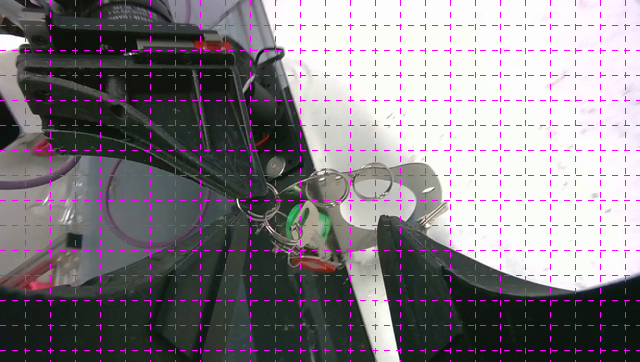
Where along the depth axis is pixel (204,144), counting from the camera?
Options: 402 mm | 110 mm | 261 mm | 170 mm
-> 170 mm
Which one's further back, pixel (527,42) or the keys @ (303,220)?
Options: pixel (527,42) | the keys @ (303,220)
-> pixel (527,42)
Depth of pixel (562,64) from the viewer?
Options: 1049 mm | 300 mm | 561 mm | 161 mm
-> 300 mm
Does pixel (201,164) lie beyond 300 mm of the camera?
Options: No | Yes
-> No
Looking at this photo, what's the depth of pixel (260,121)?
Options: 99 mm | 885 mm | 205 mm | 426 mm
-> 426 mm
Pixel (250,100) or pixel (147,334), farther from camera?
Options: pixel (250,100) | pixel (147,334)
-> pixel (250,100)
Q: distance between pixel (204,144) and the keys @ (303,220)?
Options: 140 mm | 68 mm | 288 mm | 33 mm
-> 68 mm
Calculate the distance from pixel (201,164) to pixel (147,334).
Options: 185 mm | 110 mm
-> 110 mm
